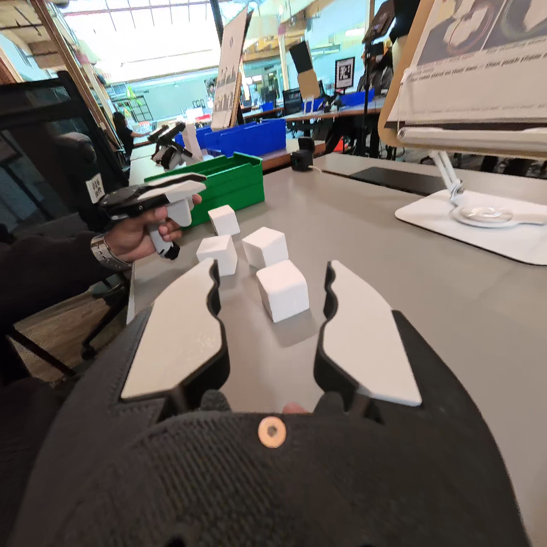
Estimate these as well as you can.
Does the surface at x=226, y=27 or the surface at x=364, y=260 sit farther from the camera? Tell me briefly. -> That's the surface at x=226, y=27.
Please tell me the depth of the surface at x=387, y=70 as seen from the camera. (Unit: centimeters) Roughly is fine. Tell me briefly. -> Somewhere near 249 cm.
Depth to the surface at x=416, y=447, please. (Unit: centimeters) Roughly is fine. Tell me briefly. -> Close to 5 cm.
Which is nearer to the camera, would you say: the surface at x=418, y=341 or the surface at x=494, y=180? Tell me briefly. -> It looks like the surface at x=418, y=341 is nearer.
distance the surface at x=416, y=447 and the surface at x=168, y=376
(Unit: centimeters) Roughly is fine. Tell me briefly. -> Best guess: 6 cm.
